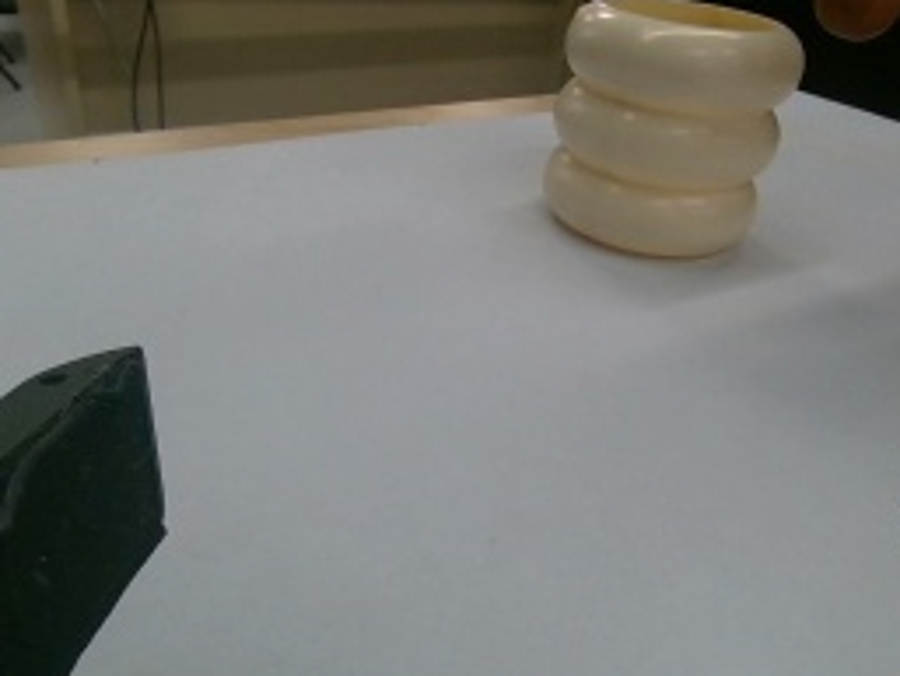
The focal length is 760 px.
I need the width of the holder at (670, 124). 99 millimetres
